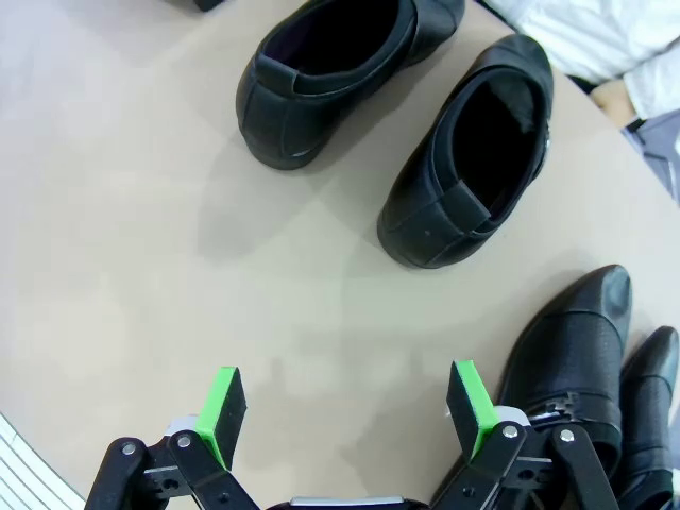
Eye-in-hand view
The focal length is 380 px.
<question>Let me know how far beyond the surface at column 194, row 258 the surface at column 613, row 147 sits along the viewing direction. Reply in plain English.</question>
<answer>Compared with the surface at column 194, row 258, the surface at column 613, row 147 is farther from the lens by 7.7 cm.</answer>
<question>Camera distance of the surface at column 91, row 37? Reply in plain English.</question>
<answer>The camera sees the surface at column 91, row 37 at a depth of 26.4 cm.</answer>
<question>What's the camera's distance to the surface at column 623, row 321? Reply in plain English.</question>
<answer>In this image, the depth of the surface at column 623, row 321 is roughly 25.4 cm.</answer>
